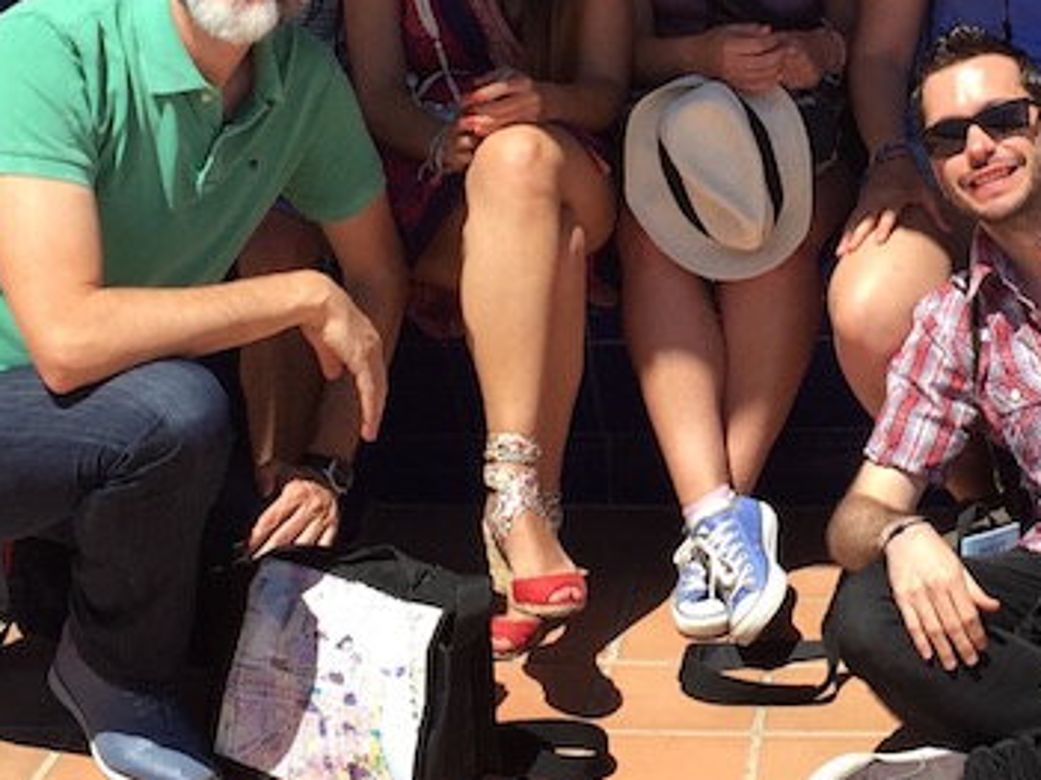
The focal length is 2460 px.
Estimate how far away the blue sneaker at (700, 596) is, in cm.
388.8
